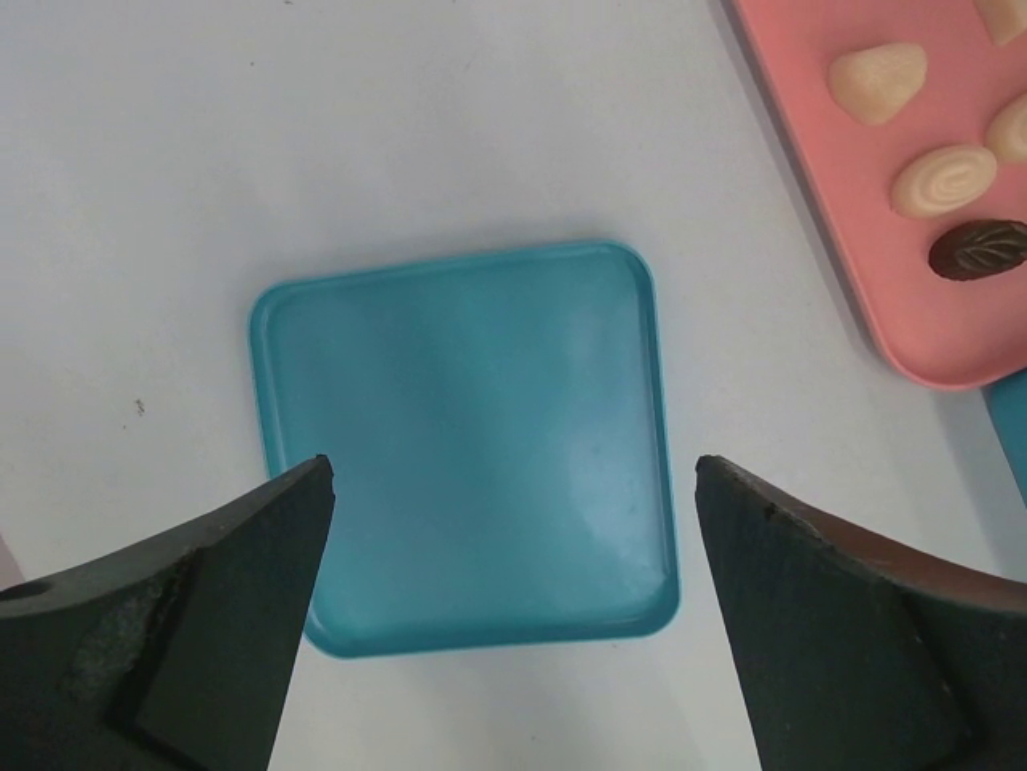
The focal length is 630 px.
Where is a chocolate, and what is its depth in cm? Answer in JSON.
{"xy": [982, 248], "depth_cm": 25.3}
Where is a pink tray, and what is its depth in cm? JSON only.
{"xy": [947, 333], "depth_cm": 27.2}
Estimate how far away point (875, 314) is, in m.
0.269
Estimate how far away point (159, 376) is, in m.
0.303
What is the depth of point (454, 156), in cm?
27.8
